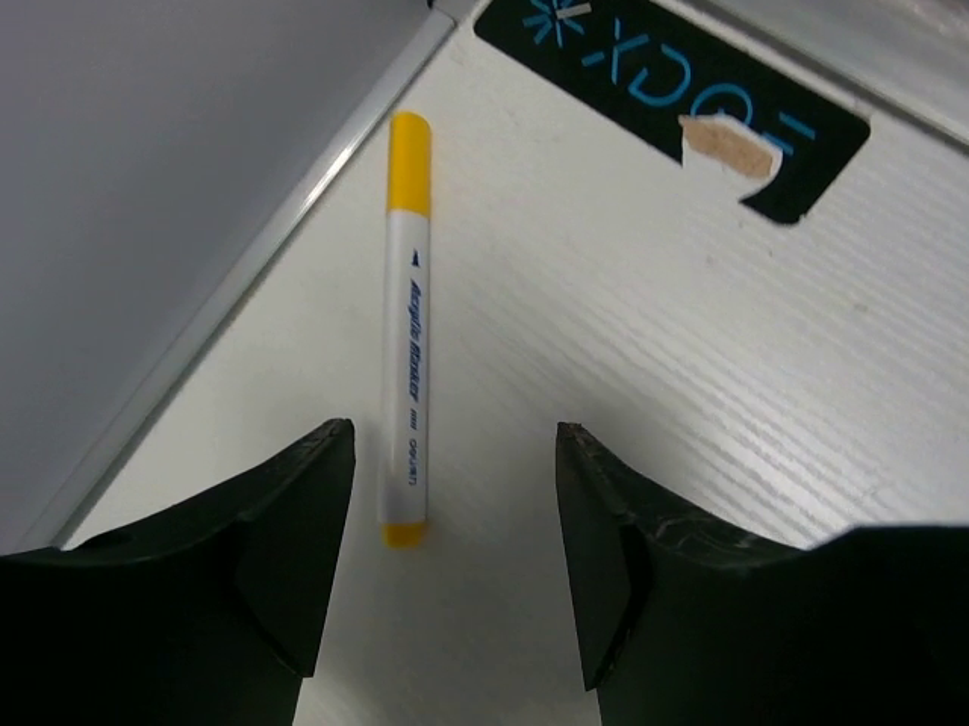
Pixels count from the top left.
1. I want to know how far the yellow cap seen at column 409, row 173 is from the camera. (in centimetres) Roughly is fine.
About 17 cm.
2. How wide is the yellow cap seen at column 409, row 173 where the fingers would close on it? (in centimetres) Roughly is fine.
Maybe 1 cm.
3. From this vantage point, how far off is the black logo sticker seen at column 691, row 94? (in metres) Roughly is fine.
Looks like 0.16 m.
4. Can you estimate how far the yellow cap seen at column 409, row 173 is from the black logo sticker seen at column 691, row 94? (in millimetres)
~81 mm
